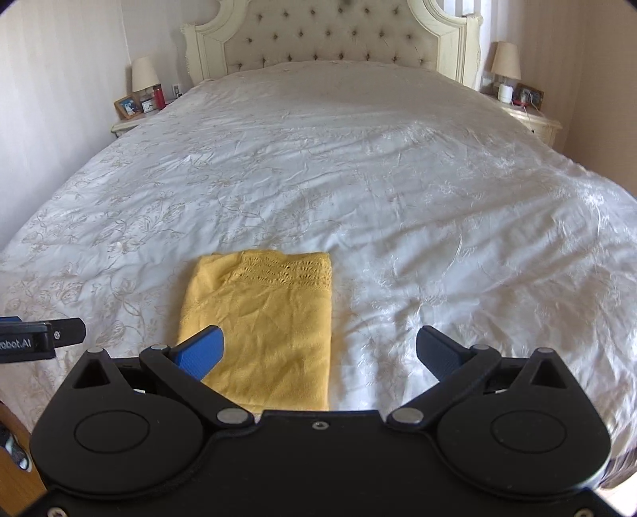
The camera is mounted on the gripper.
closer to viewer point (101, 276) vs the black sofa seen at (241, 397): Not visible
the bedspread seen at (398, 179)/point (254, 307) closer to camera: Point (254, 307)
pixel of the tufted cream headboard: (330, 35)
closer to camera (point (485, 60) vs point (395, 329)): Point (395, 329)
